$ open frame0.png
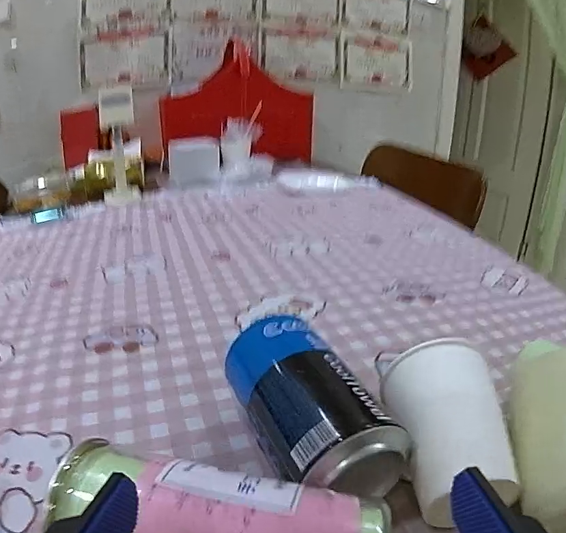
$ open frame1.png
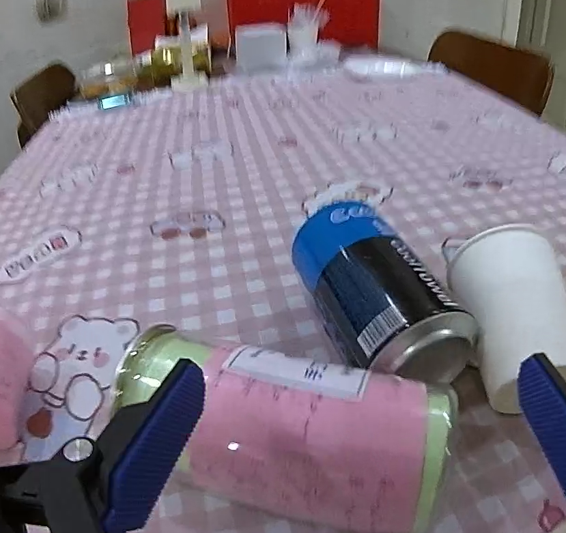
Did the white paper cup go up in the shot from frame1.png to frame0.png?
no
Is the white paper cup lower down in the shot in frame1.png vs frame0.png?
no
